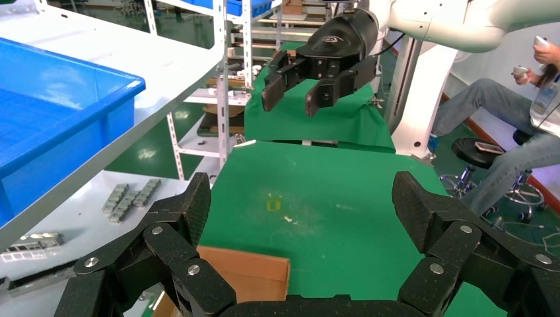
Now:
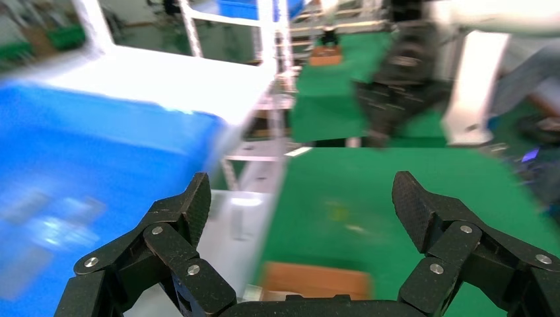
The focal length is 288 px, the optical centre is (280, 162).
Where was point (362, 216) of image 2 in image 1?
[296, 208]
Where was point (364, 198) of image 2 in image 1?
[301, 191]
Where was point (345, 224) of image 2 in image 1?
[278, 214]
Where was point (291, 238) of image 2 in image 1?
[221, 225]
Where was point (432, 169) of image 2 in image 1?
[369, 170]
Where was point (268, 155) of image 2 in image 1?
[221, 152]
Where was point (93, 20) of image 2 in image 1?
out of view
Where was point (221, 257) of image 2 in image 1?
hidden
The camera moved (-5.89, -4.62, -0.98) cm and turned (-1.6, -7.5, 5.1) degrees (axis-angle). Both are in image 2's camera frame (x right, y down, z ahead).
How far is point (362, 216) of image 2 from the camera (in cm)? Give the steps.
In image 1: (296, 208)
Lens distortion: small
Corrected for the turn = (296, 208) rotated by (1.6, 7.5, -5.1) degrees = (338, 197)
Parallax in x = 338 - 362 = -24 px
Pixels from centre = 338 - 280 = 58 px
Depth = (focal length · move right - pixels from centre · move ahead) / parallax = (288 · (-5.89) - 58 · (-0.98)) / (-24) = (-1696.32 - (-56.84)) / (-24) = -1639.48 / (-24) = 68.3 cm
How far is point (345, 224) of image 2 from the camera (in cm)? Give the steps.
In image 1: (278, 214)
Lens distortion: small
Corrected for the turn = (278, 214) rotated by (1.6, 7.5, -5.1) degrees = (320, 204)
Parallax in x = 320 - 345 = -25 px
Pixels from centre = 320 - 280 = 40 px
Depth = (focal length · move right - pixels from centre · move ahead) / parallax = (288 · (-5.89) - 40 · (-0.98)) / (-25) = (-1696.32 - (-39.2)) / (-25) = -1657.12 / (-25) = 66.3 cm
